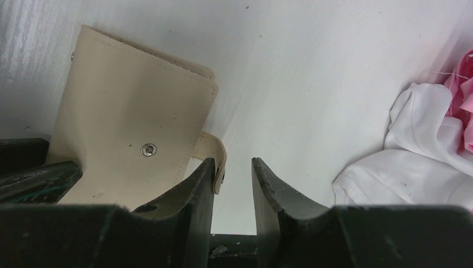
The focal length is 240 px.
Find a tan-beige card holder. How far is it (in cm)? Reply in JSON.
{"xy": [140, 94], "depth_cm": 12.6}
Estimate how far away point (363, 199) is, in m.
0.280
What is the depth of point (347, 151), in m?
0.261
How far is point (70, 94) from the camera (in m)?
0.118
